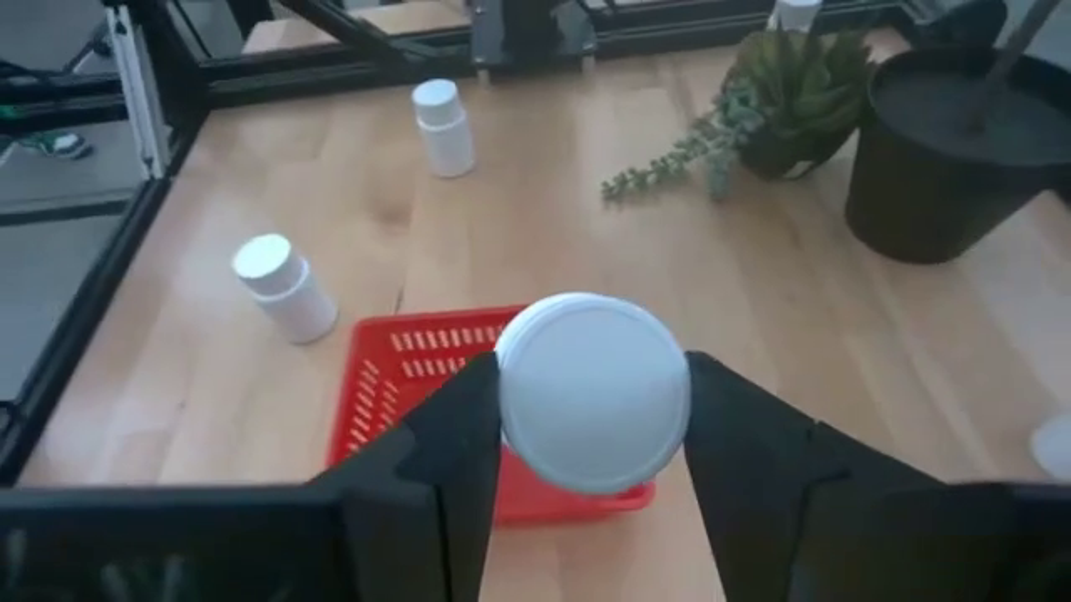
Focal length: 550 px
Query: Which of the bottle at 437,101 or the cap at 593,365 could the wrist camera touch with a longer straight move?
Result: the bottle
Query: If the cap at 593,365 gets picked up only if it is not farther from the camera than the bottle at 437,101, does the cap at 593,365 get picked up?
Result: yes
